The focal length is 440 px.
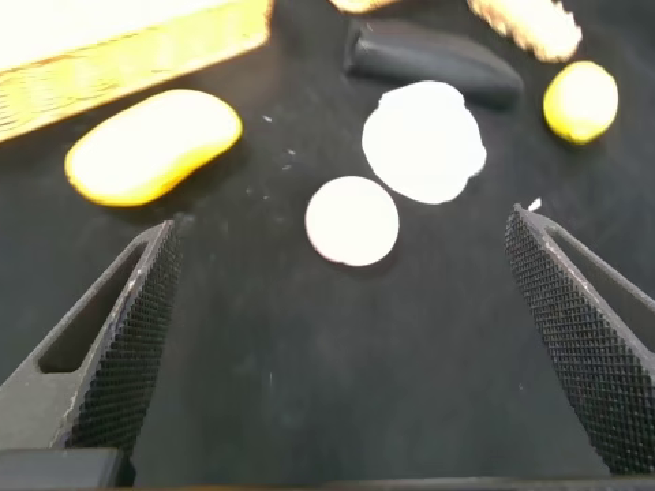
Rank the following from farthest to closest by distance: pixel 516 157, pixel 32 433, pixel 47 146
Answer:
pixel 516 157
pixel 47 146
pixel 32 433

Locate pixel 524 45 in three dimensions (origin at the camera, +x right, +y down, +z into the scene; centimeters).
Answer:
(22.6, -23.0, 51.3)

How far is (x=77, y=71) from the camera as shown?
292 mm

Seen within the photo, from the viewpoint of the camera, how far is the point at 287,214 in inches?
13.58

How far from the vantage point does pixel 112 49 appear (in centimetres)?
29.6

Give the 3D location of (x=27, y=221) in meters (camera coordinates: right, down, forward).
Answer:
(-0.200, -0.016, 0.283)

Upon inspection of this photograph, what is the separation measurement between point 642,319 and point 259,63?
0.37m

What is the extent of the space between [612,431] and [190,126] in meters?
0.29

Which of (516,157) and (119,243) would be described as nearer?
(119,243)

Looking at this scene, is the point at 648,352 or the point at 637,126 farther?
the point at 637,126

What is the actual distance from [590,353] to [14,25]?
1.368 feet

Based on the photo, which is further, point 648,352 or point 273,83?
point 273,83

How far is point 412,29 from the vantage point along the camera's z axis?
42.2 cm

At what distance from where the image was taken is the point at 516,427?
33.8cm

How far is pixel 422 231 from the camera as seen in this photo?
14.89 inches

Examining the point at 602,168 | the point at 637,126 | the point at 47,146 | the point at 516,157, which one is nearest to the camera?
the point at 47,146

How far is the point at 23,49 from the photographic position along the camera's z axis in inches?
10.26

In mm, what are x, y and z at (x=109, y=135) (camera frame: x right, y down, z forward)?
(-139, -70, 274)

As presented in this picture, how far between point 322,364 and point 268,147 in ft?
0.58

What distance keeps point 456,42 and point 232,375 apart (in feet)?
1.21

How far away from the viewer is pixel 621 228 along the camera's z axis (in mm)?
453

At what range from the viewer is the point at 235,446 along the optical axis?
0.27 metres

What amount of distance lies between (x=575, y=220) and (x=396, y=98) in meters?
0.22
